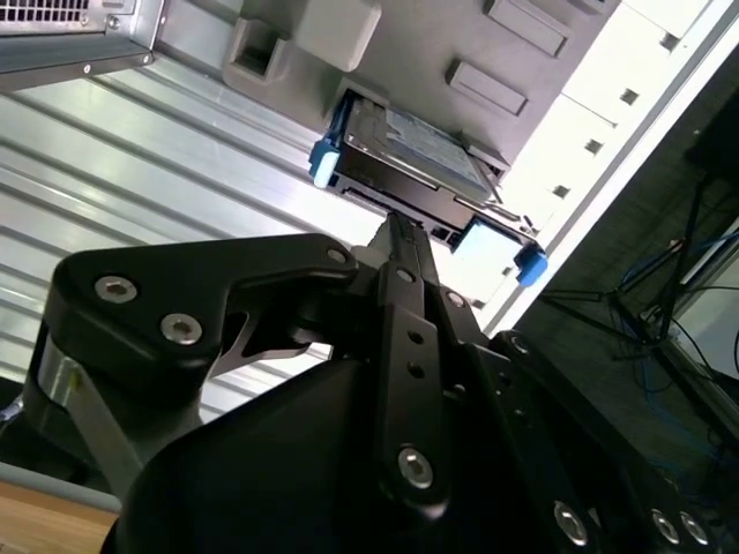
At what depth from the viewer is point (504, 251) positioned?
0.210 m

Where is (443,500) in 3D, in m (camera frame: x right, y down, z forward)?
(0.010, 0.031, 0.062)

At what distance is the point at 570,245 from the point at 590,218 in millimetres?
26

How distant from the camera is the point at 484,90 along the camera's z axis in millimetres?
309

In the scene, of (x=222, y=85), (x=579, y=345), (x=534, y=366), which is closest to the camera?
(x=534, y=366)

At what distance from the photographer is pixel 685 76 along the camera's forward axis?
1.041ft

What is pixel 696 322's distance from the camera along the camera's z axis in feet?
4.015

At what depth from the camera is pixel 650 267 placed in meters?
1.148

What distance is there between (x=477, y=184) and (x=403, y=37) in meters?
0.130

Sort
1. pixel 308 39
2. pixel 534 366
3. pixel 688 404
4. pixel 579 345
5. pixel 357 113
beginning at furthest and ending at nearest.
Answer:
pixel 688 404
pixel 579 345
pixel 357 113
pixel 308 39
pixel 534 366

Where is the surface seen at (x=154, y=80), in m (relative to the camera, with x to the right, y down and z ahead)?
(-0.153, -0.139, 0.324)

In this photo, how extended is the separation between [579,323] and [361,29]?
4.541ft

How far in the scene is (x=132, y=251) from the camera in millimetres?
83

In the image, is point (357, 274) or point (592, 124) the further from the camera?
point (592, 124)

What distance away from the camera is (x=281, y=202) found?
36.8 cm

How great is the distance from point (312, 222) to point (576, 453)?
306mm

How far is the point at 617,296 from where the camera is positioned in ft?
3.957

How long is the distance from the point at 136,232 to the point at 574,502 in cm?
39.3

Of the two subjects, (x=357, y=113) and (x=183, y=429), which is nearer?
(x=183, y=429)

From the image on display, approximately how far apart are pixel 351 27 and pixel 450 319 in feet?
0.422

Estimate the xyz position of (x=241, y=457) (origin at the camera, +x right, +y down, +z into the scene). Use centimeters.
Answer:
(-1.7, 2.5, 6.2)

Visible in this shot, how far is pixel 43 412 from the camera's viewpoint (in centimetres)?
8.2
